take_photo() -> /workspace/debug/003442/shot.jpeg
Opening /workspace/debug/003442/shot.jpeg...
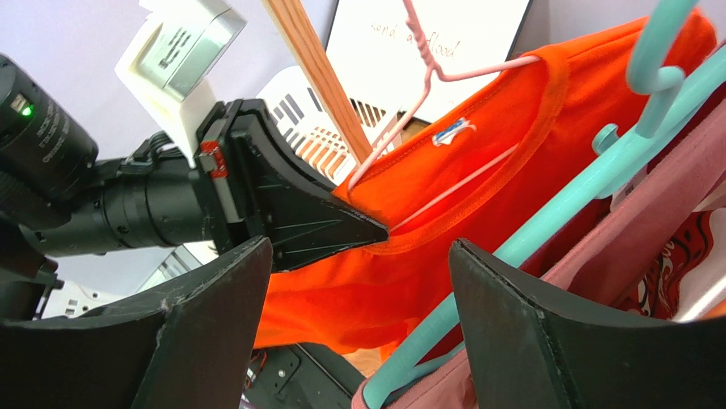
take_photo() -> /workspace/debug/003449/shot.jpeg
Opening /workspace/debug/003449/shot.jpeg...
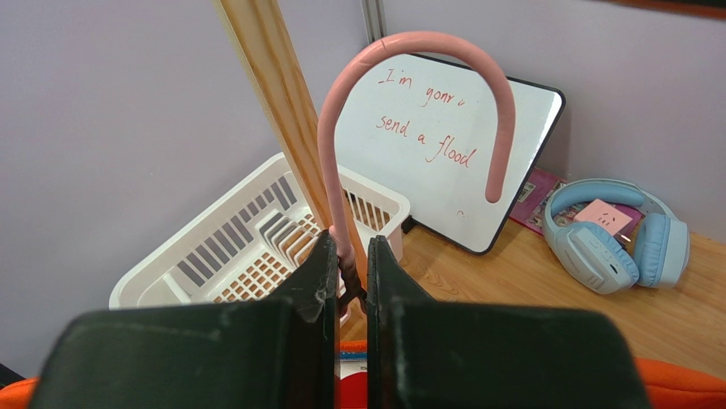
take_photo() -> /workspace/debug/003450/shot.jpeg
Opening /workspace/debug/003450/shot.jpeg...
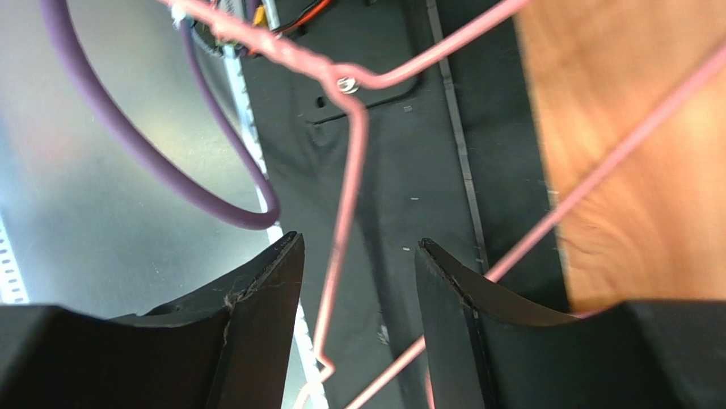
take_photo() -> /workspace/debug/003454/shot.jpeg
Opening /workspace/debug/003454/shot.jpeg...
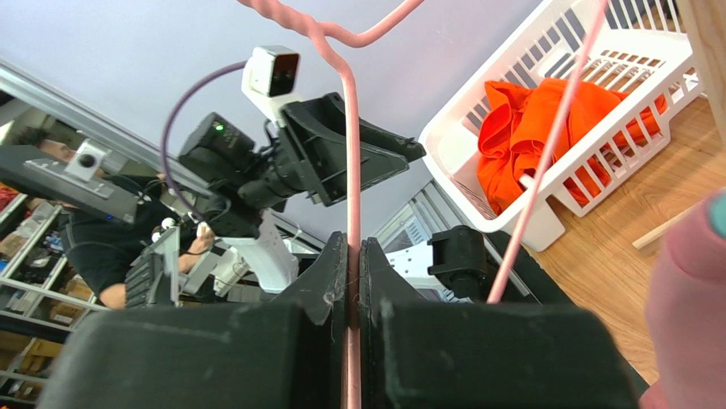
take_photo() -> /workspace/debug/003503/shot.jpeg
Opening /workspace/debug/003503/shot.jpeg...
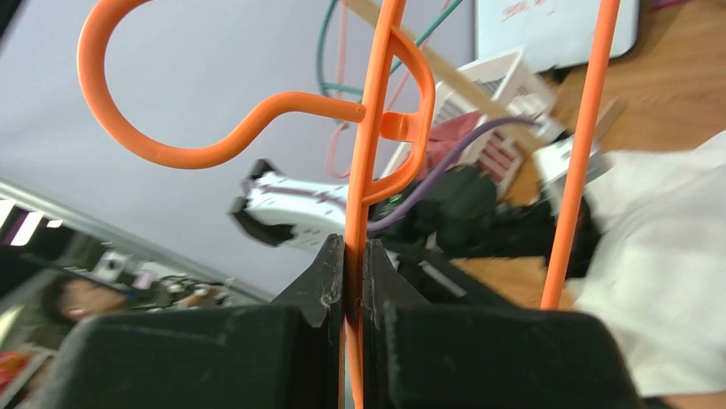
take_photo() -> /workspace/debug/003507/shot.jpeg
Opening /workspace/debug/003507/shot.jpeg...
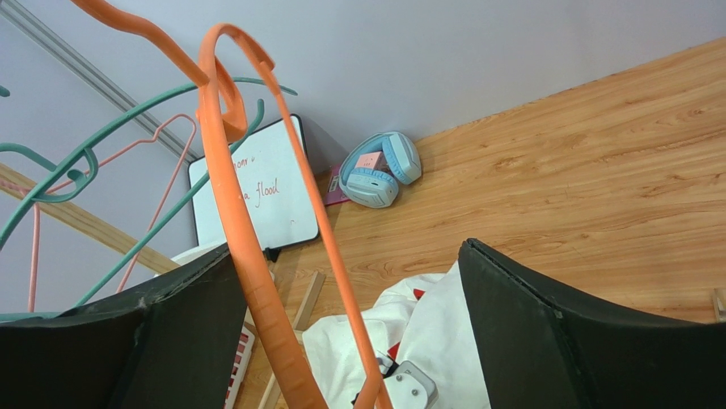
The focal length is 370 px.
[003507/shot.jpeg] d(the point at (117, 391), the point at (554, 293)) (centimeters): 9.5
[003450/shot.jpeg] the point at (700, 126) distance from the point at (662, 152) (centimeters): 1.5
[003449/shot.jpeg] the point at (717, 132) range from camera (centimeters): 48.4
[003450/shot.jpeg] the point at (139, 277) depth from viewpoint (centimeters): 30.6
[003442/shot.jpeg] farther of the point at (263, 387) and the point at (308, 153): point at (308, 153)
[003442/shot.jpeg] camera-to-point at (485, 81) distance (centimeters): 66.7
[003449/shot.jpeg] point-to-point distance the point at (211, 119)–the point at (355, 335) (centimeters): 44.0
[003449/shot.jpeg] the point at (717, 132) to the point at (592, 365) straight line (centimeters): 65.5
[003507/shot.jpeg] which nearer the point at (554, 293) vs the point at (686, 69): point at (554, 293)
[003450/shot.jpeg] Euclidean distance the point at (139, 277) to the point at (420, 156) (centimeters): 25.9
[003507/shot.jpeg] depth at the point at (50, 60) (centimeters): 82.5
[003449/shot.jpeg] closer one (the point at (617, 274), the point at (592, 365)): point at (592, 365)
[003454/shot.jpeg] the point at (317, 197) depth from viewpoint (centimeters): 34.7
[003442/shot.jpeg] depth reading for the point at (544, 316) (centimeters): 7.2
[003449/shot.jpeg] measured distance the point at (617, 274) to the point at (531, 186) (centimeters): 24.8
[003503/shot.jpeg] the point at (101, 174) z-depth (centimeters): 78.2
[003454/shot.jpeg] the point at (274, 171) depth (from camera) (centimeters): 38.1
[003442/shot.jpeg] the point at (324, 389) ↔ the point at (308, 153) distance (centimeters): 47.6
